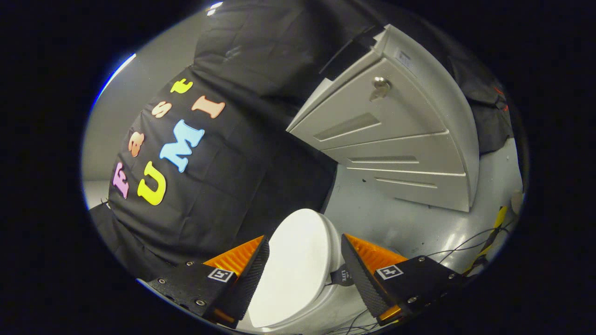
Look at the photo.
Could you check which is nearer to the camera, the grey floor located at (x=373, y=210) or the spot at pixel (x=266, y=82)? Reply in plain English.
The closer one is the grey floor located at (x=373, y=210).
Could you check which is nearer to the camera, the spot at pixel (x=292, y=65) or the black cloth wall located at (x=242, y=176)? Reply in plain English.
The closer one is the spot at pixel (x=292, y=65).
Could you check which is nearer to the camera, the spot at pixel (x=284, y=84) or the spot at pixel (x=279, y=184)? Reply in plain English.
The closer one is the spot at pixel (x=284, y=84).
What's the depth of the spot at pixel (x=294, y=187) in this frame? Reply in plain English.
About 104.6 cm from the camera.
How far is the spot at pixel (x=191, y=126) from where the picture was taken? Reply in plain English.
86.1 cm or so.
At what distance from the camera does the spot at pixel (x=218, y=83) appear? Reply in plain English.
Roughly 88.3 cm.
